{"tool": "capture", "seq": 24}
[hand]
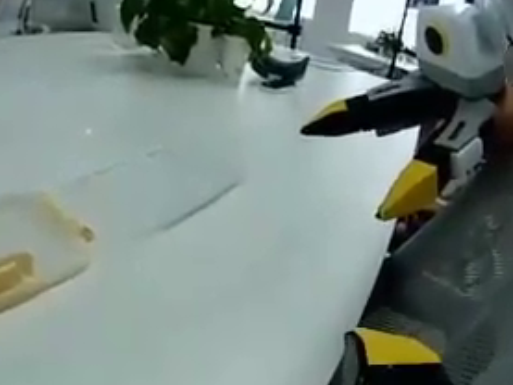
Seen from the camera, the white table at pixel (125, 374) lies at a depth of 20 cm.
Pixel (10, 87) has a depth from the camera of 57 cm.
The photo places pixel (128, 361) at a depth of 21 cm.
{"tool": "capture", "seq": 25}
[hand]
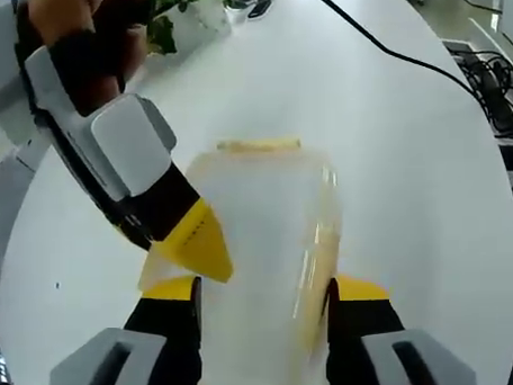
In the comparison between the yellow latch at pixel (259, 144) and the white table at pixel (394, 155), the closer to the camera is the white table.
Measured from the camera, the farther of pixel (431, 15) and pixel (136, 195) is pixel (431, 15).
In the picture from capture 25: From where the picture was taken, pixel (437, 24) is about 130 cm away.
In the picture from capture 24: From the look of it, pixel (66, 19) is 245 cm from the camera.
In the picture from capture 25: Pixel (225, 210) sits 25 cm from the camera.
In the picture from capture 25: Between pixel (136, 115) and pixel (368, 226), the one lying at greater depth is pixel (368, 226).
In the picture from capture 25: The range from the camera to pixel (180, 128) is 35 cm.
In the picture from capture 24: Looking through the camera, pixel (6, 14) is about 238 cm away.
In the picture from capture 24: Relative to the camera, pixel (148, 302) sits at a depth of 26 cm.
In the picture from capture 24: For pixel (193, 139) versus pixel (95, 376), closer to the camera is pixel (95, 376).
